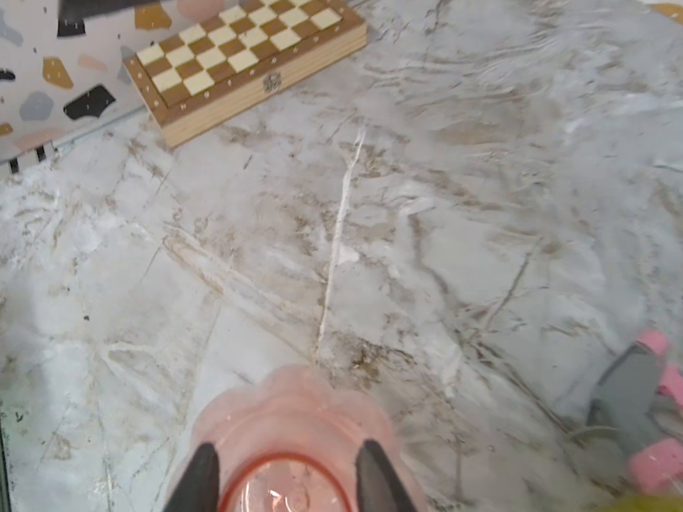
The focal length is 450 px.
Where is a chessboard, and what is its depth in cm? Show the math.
Pixel: (202, 75)
Endpoints: (146, 105), (342, 1)
Apparent size = √((342 - 146)² + (105 - 1)²) = 222 px
True size ≈ 23.8 cm
Depth = focal length · true size / apparent size = 450 · 23.8 / 222 = 48.2 cm
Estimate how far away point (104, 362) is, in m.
0.333
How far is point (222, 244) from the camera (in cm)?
37.7
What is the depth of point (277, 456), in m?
0.094
